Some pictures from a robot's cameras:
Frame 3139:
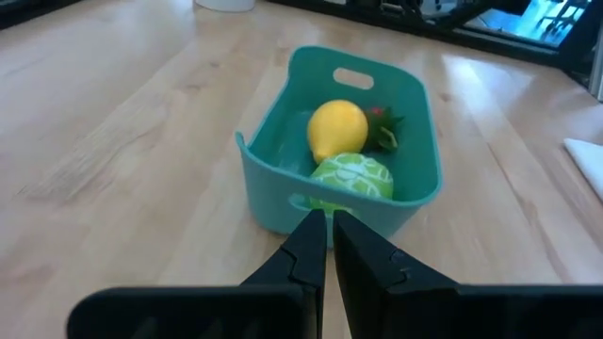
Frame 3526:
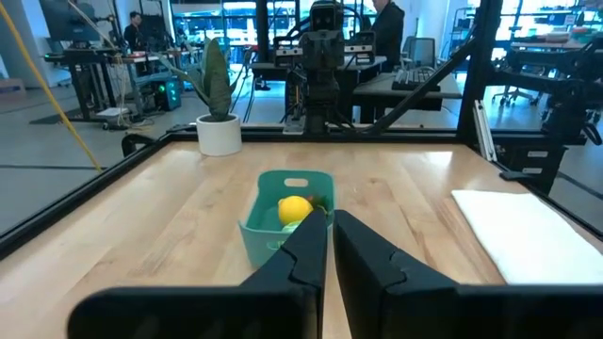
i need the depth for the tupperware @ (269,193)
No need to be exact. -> Looking through the camera, the tupperware @ (269,193) is about 17 inches away.
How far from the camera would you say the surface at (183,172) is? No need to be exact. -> The distance between the camera and the surface at (183,172) comes out to 23 inches.
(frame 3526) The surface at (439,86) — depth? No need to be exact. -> Along the camera's viewing axis, the surface at (439,86) is 37 inches out.
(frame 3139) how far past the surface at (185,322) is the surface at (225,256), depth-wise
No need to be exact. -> From the camera, the surface at (225,256) is more distant than the surface at (185,322) by 5 inches.
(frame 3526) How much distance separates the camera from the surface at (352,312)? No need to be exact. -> The surface at (352,312) appears at a camera distance of 3 inches.
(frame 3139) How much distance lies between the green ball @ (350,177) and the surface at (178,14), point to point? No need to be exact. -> Measured point to point, the green ball @ (350,177) and the surface at (178,14) are 15 inches apart.
